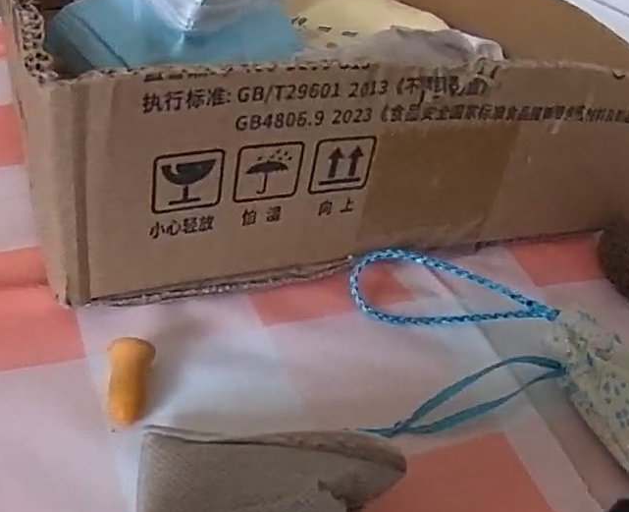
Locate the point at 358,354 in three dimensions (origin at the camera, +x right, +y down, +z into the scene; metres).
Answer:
(0.013, 0.029, 0.221)

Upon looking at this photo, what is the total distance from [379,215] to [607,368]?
0.285ft

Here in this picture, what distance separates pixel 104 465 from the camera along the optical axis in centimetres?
17.4

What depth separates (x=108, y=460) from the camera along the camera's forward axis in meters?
0.175

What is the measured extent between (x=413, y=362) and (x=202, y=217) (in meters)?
0.077

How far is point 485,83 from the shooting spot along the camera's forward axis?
21.9cm

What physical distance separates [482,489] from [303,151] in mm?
106

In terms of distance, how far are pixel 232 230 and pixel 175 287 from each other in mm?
26

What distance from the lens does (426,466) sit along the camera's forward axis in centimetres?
19.1

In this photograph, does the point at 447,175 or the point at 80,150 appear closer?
the point at 80,150

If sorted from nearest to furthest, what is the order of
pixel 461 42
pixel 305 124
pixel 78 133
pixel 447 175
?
pixel 78 133 < pixel 305 124 < pixel 447 175 < pixel 461 42

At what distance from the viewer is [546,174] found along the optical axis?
0.259 metres

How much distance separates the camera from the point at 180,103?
0.181 metres

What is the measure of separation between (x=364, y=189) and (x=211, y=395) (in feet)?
0.260

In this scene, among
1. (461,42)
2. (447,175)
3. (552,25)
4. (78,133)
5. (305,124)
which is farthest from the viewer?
(552,25)

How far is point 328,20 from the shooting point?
0.379 meters

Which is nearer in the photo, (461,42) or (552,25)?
(461,42)

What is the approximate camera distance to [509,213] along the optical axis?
26.5cm

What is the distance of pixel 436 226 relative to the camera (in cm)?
25.2

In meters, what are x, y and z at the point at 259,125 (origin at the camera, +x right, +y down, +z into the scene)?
(-0.014, -0.035, 0.196)

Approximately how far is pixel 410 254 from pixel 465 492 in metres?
0.093

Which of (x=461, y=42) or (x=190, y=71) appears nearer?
(x=190, y=71)

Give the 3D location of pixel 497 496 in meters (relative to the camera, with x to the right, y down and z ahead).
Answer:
(0.051, 0.063, 0.187)
